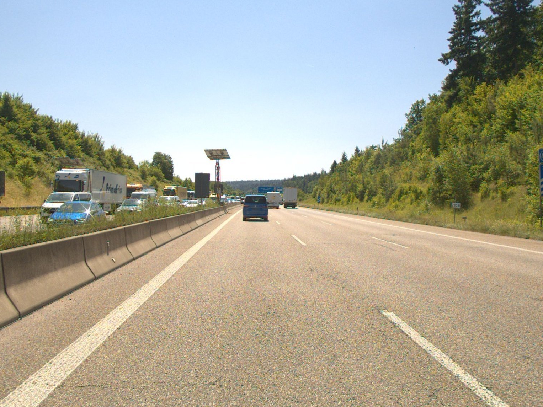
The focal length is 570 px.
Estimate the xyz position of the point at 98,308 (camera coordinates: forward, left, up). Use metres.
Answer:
(7.84, 2.36, -1.36)

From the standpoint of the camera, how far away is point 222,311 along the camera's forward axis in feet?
25.3

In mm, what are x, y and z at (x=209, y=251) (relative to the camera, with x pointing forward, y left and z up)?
(16426, 1765, -1310)

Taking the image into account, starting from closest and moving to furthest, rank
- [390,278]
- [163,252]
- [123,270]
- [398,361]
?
[398,361], [390,278], [123,270], [163,252]

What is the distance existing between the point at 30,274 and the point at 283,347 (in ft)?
13.2

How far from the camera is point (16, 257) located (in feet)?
24.6

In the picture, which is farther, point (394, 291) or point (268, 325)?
point (394, 291)

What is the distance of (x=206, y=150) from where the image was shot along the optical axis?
6748cm

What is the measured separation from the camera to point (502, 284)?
10.7 metres

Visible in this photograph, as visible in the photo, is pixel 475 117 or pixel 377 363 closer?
pixel 377 363

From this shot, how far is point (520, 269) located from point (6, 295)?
10.6m

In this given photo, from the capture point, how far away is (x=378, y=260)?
579 inches

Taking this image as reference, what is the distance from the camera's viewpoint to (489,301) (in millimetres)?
8797

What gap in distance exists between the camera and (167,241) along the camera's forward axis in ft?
64.3

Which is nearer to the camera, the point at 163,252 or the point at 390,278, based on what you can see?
the point at 390,278

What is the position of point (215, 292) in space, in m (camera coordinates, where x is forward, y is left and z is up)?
(9.32, 0.91, -1.37)

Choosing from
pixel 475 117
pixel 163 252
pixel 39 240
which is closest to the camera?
pixel 39 240

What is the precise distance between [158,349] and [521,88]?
58.1 metres

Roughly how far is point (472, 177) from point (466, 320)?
147 feet

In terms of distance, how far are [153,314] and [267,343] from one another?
2147 millimetres

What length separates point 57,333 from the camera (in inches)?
251

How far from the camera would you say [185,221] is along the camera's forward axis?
26726 millimetres

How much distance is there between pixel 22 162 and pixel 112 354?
72.0m
